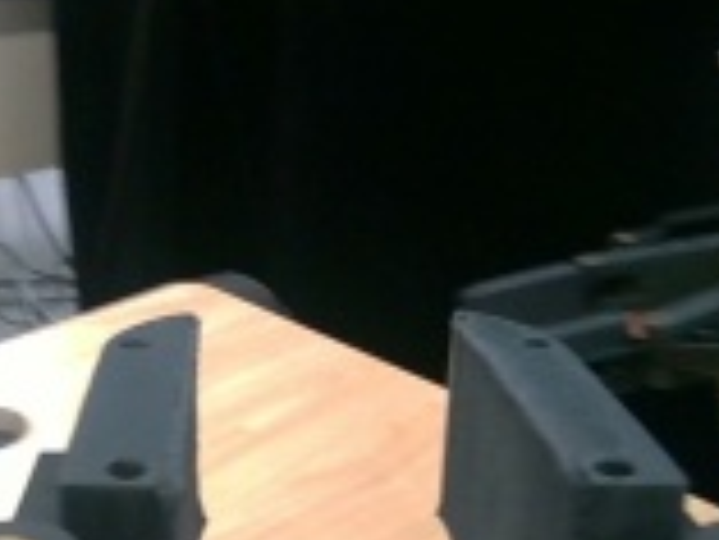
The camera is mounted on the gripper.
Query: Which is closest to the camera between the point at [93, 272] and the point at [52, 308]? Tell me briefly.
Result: The point at [93, 272], by the look of it.
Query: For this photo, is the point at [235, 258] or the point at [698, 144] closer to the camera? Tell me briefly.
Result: the point at [698, 144]
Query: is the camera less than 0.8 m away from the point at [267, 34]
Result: No.
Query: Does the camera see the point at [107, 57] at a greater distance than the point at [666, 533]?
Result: Yes.
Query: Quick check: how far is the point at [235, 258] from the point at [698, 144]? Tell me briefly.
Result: 0.84 m
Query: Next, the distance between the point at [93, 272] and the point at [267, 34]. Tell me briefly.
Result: roughly 0.48 m
